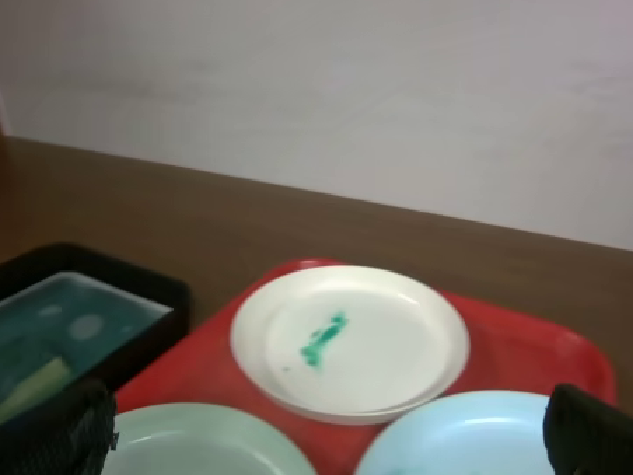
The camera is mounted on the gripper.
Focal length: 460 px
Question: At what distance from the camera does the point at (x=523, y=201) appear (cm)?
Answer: about 58 cm

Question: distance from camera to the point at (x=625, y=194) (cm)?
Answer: about 52 cm

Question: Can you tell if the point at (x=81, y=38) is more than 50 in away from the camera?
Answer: no

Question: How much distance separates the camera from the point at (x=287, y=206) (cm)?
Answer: about 65 cm

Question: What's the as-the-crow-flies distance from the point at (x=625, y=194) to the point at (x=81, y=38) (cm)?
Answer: about 86 cm

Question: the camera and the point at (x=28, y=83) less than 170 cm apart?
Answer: yes

